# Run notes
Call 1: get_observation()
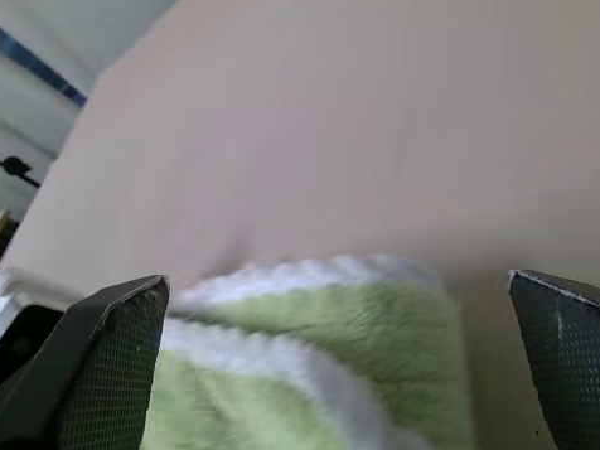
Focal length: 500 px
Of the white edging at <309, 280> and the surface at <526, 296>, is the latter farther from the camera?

No

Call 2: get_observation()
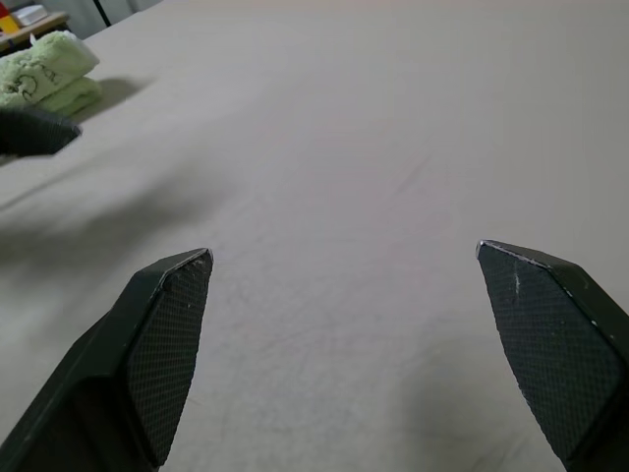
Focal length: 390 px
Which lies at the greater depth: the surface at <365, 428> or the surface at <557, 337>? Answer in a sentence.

The surface at <365, 428> sits farther back.

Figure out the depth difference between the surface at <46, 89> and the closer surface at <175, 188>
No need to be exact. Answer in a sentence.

It's 0.11 m deeper.

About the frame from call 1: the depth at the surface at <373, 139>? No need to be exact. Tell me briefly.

Estimated at 0.20 m.

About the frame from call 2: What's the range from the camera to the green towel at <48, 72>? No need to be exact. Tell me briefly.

Maybe 0.37 m.

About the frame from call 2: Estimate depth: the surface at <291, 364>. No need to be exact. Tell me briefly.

0.15 m or so.

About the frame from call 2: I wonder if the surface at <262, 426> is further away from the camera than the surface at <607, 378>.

Yes

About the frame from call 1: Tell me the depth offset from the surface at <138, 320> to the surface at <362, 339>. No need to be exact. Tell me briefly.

0.02 m.

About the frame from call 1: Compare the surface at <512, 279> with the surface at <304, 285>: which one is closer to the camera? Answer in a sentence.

The nearer one is the surface at <512, 279>.

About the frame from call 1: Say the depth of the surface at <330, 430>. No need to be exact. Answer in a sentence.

Its depth is about 0.09 m.

